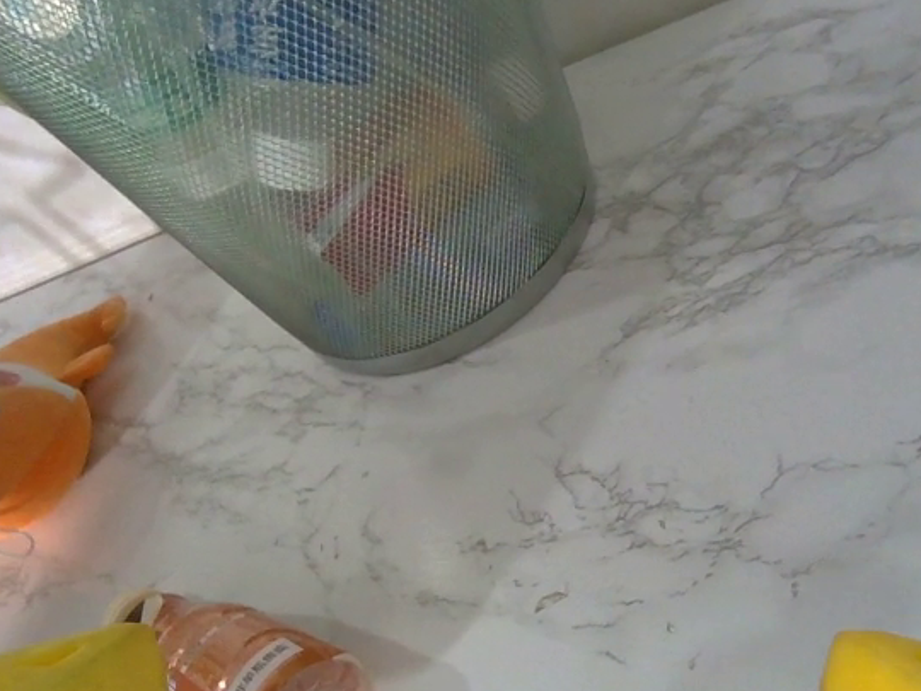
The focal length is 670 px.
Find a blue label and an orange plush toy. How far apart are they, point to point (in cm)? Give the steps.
Blue label: at (268, 33), depth ≈ 22.2 cm
Orange plush toy: at (17, 417), depth ≈ 40.6 cm
Offset in the image plane ≈ 25.1 cm
Depth offset = 40.6 - 22.2 = 18.4 cm
Straight-line distance = √(offset in the image plane² + depth offset²) = √(25.1² + 18.4²) = 31.1 cm
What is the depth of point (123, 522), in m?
0.415
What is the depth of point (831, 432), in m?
0.258
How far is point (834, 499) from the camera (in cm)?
24.4
